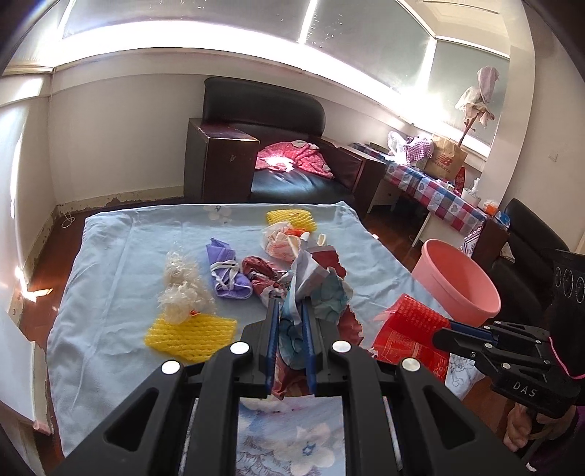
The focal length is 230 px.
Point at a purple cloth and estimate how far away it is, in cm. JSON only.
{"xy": [227, 275], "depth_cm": 24.9}
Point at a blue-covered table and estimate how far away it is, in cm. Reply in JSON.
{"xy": [121, 264], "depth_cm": 23.3}
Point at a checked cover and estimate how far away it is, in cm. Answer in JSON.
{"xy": [435, 190], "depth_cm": 130.6}
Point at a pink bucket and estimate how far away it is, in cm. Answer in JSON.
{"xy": [457, 282], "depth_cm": 44.2}
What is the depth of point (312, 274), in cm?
11.7
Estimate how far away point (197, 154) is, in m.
0.779
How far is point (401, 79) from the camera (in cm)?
152.9
